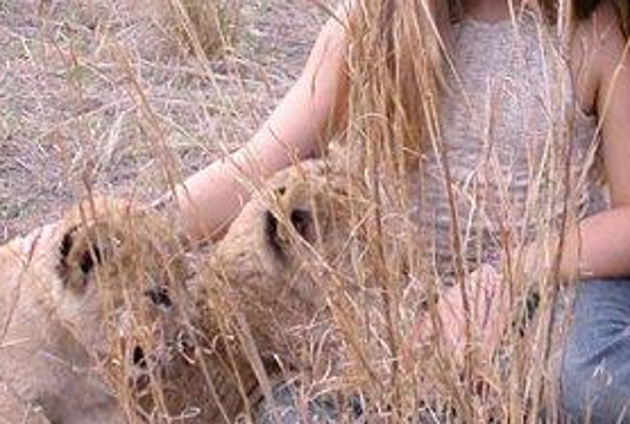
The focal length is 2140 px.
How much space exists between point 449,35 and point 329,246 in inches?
23.6

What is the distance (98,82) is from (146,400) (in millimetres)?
2283

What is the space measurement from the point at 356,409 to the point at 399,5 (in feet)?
2.55

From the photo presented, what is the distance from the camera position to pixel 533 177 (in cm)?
264

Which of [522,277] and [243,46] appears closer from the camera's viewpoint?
[522,277]

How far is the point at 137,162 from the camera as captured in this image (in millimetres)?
4900

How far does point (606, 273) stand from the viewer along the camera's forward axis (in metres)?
3.36

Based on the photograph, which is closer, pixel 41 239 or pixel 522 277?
pixel 522 277

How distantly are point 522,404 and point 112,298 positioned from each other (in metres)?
0.72

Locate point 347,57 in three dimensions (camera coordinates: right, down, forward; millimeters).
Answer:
(40, -189, 2623)

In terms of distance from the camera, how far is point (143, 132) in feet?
9.59

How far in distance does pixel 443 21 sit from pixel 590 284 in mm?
482

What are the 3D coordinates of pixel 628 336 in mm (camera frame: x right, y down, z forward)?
(474, 188, 3229)

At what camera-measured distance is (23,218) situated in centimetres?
462

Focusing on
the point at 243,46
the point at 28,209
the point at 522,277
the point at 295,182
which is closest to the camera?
the point at 522,277

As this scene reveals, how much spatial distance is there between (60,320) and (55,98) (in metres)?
2.26

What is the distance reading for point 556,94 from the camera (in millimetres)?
2932

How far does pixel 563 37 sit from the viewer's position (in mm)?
2515

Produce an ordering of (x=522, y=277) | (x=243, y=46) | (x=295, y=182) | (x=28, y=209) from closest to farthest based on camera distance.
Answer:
(x=522, y=277), (x=295, y=182), (x=28, y=209), (x=243, y=46)

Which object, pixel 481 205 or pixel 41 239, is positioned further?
pixel 41 239

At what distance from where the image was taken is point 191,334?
2.98 meters

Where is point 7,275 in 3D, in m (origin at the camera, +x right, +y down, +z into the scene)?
(-0.49, 0.10, 3.45)

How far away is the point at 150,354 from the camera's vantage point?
8.78 feet
